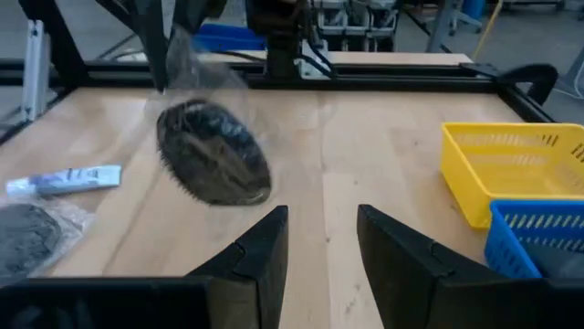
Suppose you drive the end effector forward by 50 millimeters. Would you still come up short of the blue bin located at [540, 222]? yes
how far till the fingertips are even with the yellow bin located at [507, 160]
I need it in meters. 0.221
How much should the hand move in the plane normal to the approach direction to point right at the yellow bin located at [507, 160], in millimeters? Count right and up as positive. (+235, -56)
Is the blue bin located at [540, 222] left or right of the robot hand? right
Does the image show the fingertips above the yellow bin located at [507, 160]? no
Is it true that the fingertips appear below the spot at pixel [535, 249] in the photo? no
